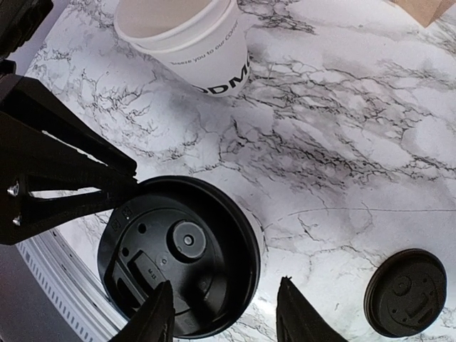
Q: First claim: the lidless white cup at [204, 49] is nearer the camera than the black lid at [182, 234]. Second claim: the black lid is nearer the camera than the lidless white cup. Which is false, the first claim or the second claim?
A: the first claim
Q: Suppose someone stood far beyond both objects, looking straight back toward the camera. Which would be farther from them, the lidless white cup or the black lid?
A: the black lid
